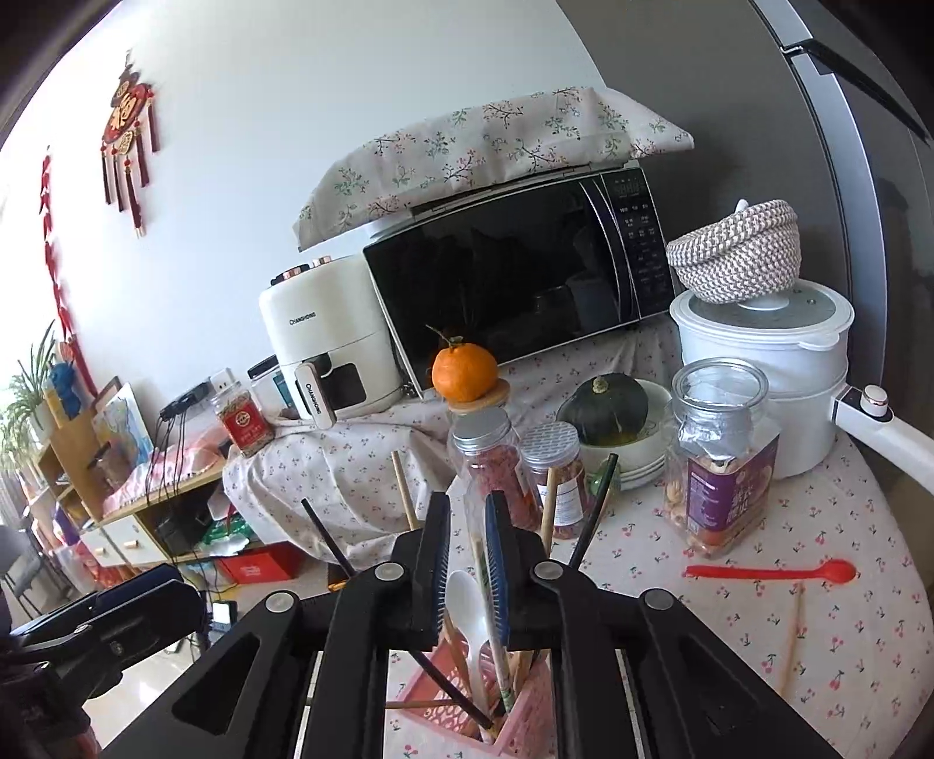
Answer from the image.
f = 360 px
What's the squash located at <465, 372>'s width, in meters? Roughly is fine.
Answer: 0.08 meters
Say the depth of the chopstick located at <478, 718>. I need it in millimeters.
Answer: 170 millimeters
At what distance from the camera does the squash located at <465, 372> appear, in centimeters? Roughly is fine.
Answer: 42 centimeters
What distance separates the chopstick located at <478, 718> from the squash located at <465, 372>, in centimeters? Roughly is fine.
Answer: 35 centimeters
